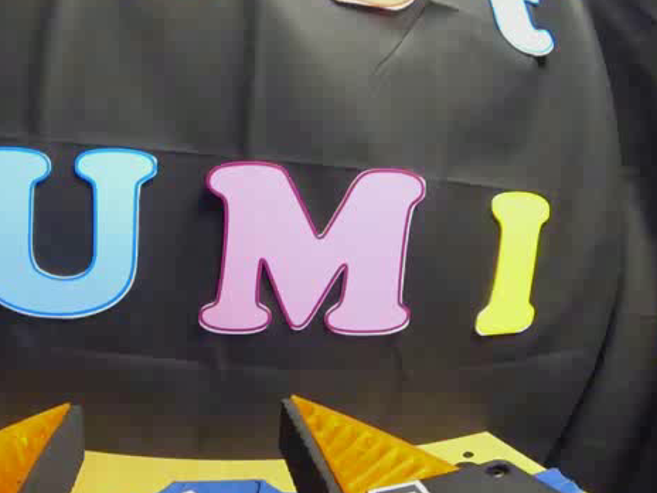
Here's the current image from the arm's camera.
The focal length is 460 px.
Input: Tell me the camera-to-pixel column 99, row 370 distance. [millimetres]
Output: 667 millimetres
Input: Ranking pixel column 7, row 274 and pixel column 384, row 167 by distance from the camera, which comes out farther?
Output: pixel column 384, row 167
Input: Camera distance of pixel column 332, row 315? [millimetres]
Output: 781 millimetres
